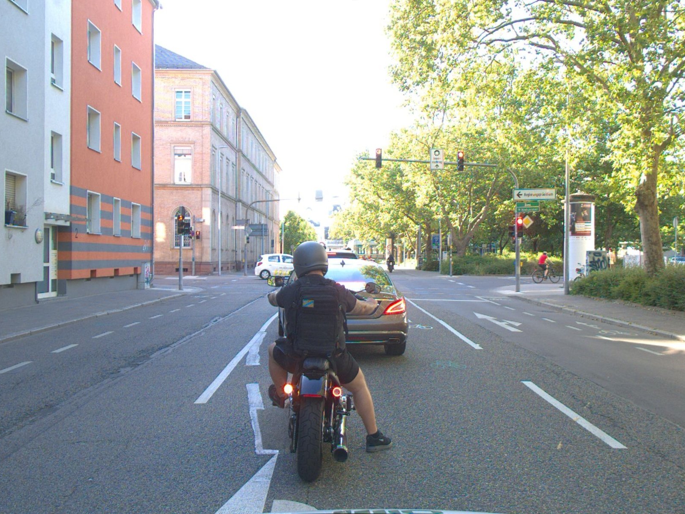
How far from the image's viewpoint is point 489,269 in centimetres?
5293

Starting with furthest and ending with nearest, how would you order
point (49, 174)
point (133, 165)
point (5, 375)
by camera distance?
point (133, 165)
point (49, 174)
point (5, 375)

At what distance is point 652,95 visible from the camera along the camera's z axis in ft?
57.3

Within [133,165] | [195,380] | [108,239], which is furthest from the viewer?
[133,165]

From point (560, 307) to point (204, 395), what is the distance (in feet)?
53.2

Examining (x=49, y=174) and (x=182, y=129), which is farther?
(x=182, y=129)

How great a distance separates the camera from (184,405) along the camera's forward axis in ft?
23.7

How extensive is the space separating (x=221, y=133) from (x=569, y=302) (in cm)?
3702

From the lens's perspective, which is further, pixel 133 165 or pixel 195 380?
pixel 133 165

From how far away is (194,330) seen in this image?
14.5 m

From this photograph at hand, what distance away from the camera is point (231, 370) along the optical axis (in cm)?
930

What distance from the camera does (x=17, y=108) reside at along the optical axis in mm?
18771

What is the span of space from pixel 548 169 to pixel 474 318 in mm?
36383

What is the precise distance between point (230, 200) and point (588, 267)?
35742 millimetres

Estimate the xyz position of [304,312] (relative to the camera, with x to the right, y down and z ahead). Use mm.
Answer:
(-268, 372, 4901)

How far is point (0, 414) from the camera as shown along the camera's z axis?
22.9ft

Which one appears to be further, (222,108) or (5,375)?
(222,108)

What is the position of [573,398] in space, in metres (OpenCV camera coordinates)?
(2.54, 1.49, 7.60)

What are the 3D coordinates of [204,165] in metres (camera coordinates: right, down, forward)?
(-9.64, -6.10, 48.20)

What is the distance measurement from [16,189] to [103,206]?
606 centimetres

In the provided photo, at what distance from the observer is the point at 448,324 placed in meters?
15.4

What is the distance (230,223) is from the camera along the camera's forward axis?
57618 millimetres

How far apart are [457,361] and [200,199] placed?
40.3m
